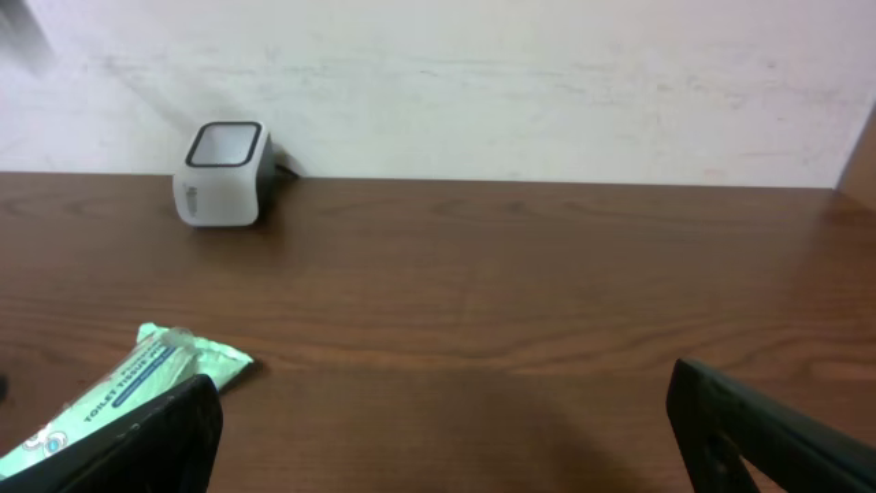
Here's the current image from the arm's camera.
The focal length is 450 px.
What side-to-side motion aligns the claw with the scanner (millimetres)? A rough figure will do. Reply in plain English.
Probably 222 millimetres to the left.
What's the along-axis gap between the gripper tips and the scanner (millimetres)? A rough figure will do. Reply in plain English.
Still 377 millimetres.
